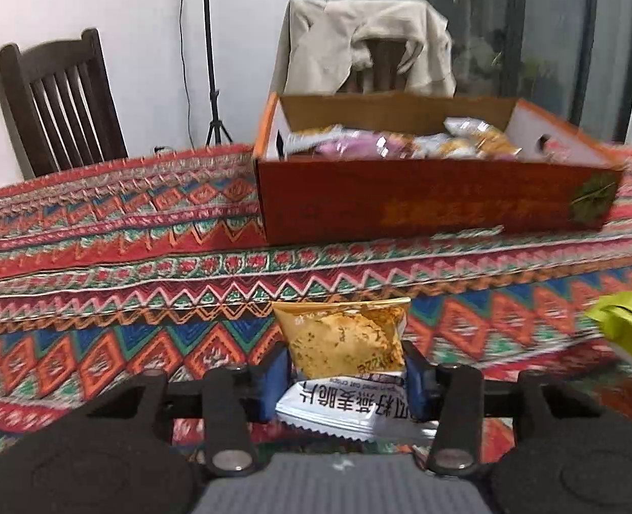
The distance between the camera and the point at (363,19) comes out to 94 cm.
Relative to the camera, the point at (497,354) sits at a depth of 19 cm.
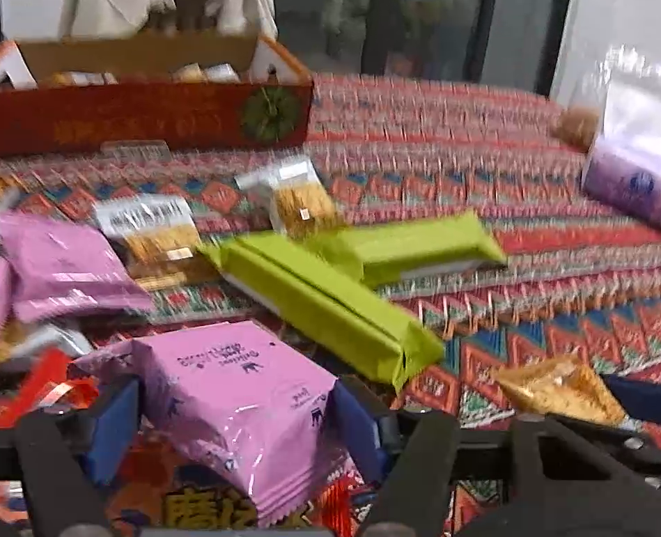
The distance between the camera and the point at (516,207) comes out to 47 cm.
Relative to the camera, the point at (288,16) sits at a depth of 202 cm.
